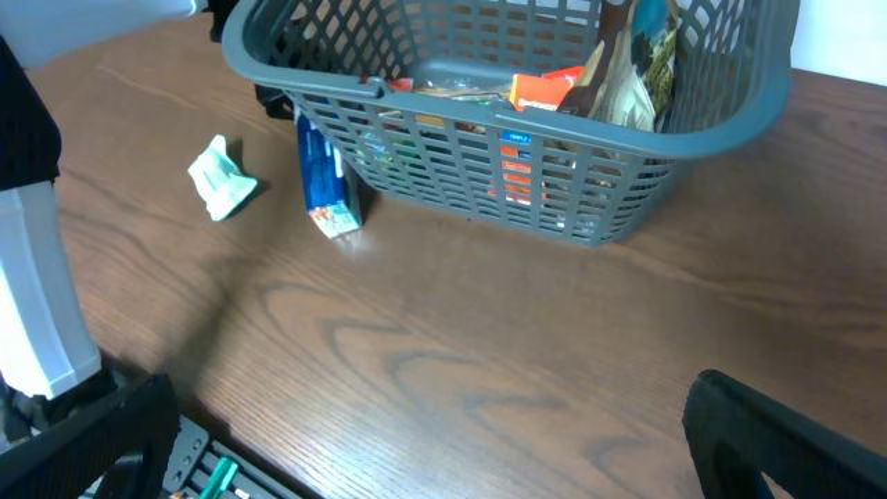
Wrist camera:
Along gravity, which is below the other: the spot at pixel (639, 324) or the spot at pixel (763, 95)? It's the spot at pixel (639, 324).
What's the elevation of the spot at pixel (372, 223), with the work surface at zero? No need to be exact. Its height is 0.00 metres.
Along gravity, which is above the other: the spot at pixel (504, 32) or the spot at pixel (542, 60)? It's the spot at pixel (504, 32).
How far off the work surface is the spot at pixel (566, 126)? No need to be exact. Its height is 0.28 metres.
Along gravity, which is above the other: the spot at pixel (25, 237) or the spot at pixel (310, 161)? The spot at pixel (25, 237) is higher.
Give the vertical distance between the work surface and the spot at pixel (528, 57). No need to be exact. It's 0.05 metres up.
